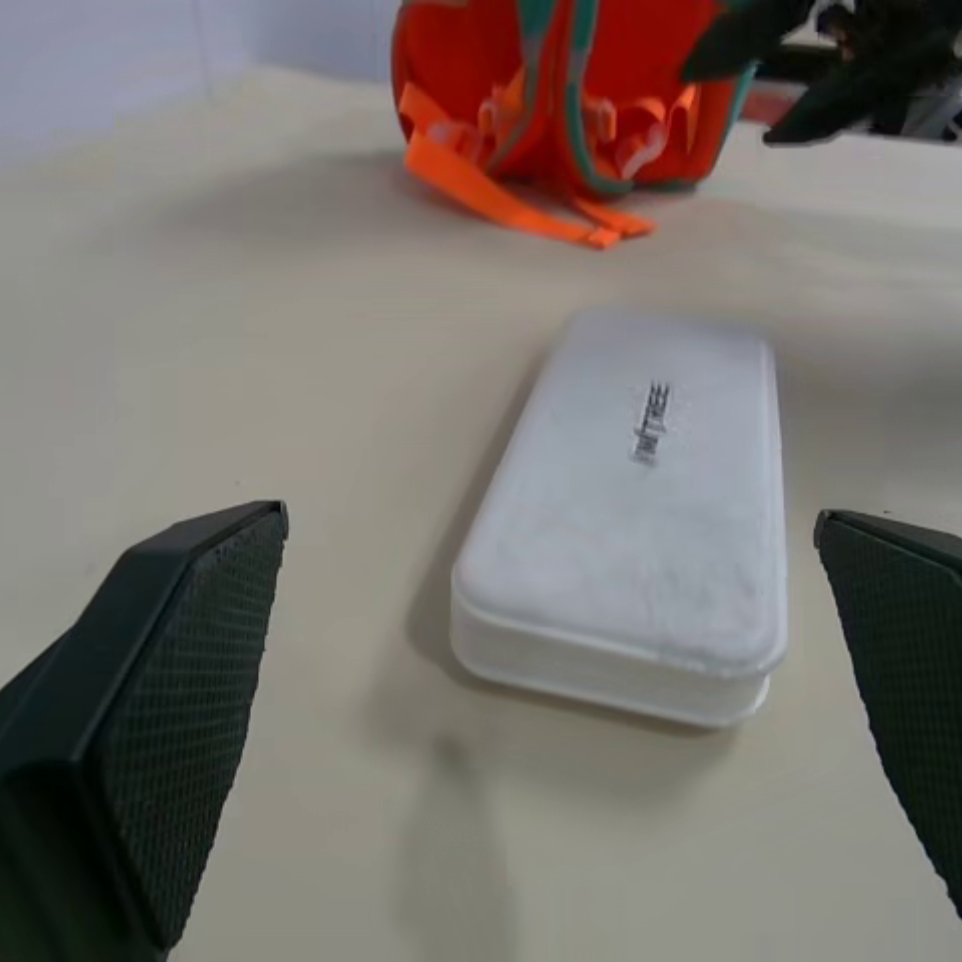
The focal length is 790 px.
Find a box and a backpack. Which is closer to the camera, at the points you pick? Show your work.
Box: pixel (650, 502), depth ≈ 21.1 cm
Backpack: pixel (560, 91), depth ≈ 43.9 cm
Comparison: 21.1 < 43.9
Answer: box
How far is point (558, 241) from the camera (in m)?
0.460
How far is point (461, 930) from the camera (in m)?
0.152
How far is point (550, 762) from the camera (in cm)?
18.1
